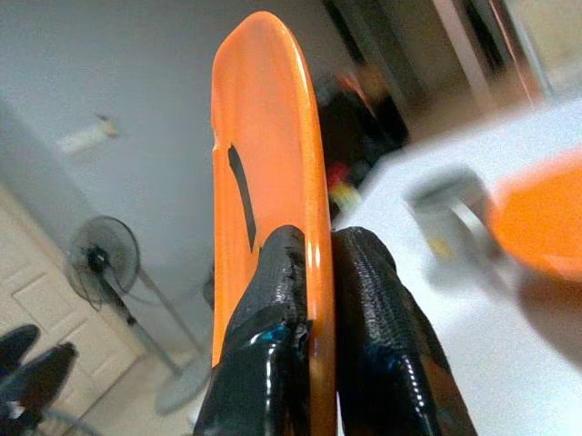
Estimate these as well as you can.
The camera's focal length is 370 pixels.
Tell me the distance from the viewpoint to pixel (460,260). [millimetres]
Pixel (460,260) sits about 414 mm away.
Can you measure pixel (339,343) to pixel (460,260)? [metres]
Straight line: 0.394 m.
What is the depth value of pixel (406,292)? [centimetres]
That's 6.6 cm.
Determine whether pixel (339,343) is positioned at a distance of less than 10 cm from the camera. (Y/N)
Y
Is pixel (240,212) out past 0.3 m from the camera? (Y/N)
N
